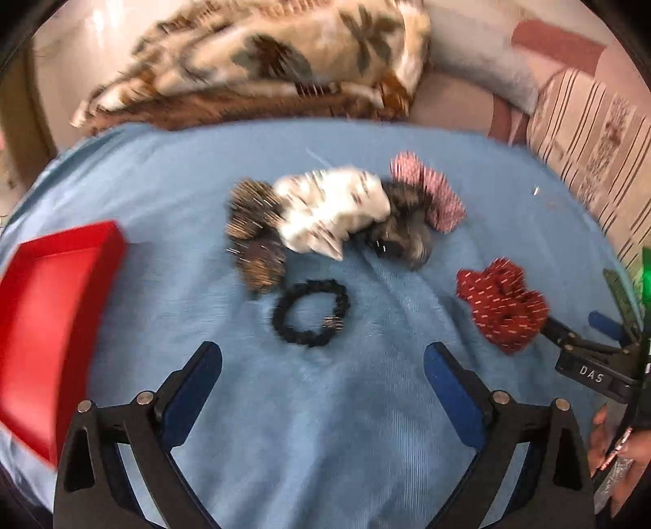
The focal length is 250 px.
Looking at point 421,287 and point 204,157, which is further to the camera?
point 204,157

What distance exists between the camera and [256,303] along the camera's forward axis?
0.180 m

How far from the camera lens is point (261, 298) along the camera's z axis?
18.3cm

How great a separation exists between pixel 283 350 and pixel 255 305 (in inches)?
1.61

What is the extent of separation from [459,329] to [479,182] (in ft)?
0.900

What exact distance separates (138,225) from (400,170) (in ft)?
0.965

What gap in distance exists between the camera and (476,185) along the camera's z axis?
0.313m

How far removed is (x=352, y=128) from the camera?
0.396 meters

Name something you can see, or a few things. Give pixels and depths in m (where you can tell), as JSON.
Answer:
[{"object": "blue cloth", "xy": [325, 407], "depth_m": 0.135}, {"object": "black beaded band", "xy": [311, 312]}]

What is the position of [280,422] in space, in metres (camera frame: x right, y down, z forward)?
(-0.025, 0.089, 0.129)

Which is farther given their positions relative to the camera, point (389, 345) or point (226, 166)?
point (226, 166)

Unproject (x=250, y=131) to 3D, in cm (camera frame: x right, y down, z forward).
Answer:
(-12.9, -24.6, 37.3)

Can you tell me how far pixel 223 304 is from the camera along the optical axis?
17.7 cm

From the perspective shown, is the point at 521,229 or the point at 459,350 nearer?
the point at 459,350

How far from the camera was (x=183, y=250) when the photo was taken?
20.5cm

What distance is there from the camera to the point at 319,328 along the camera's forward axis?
17.1cm

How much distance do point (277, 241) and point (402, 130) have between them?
0.399 meters

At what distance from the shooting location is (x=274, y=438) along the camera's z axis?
0.122m
